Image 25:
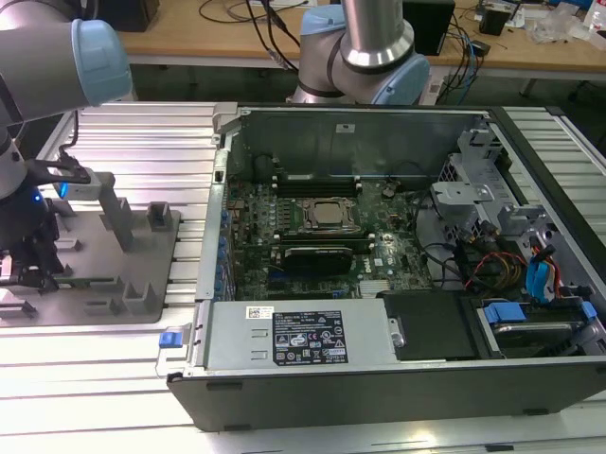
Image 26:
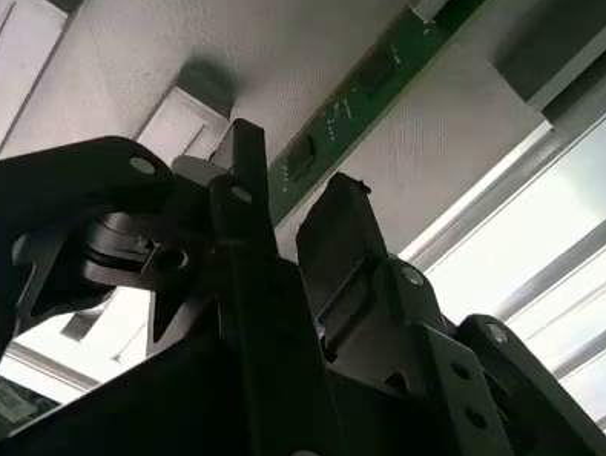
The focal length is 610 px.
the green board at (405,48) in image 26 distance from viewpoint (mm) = 146
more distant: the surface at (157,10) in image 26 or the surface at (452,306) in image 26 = surface at (452,306) in image 26
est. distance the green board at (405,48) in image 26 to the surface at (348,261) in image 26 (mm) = 54
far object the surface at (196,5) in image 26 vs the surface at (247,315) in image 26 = surface at (196,5) in image 26
